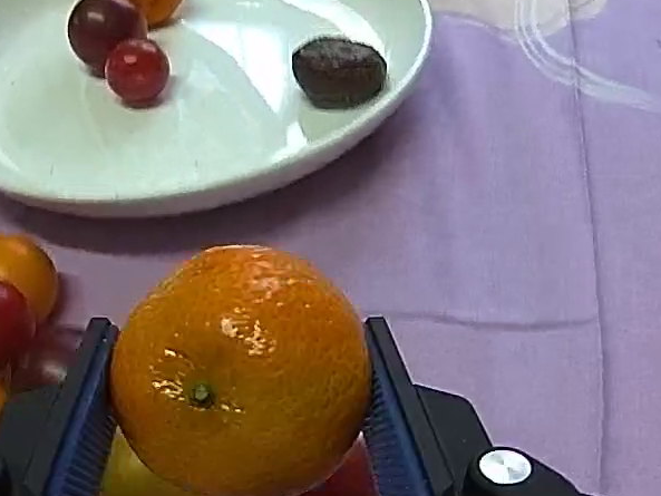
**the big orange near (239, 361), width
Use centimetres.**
4 centimetres

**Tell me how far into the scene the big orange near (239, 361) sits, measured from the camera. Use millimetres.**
96 millimetres

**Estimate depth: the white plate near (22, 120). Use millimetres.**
332 millimetres

